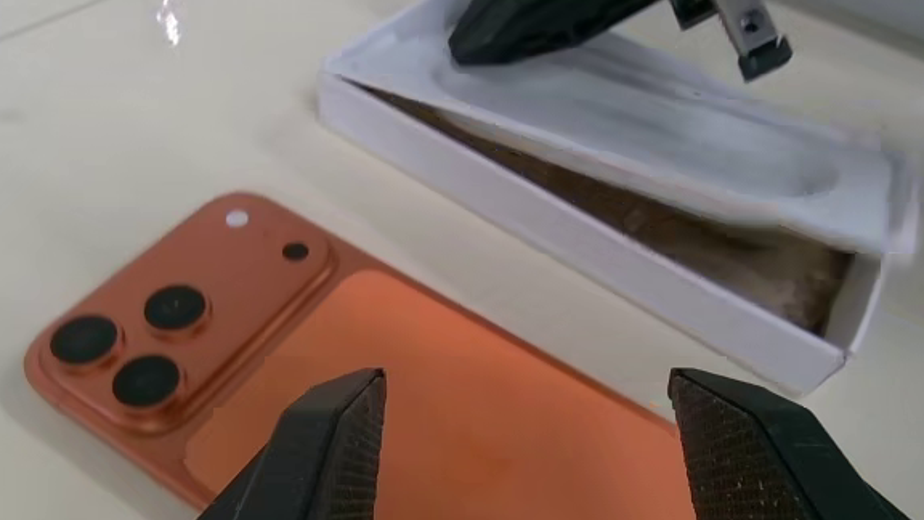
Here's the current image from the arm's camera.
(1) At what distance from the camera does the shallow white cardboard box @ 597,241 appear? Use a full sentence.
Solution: From where the picture was taken, the shallow white cardboard box @ 597,241 is about 18.7 centimeters away.
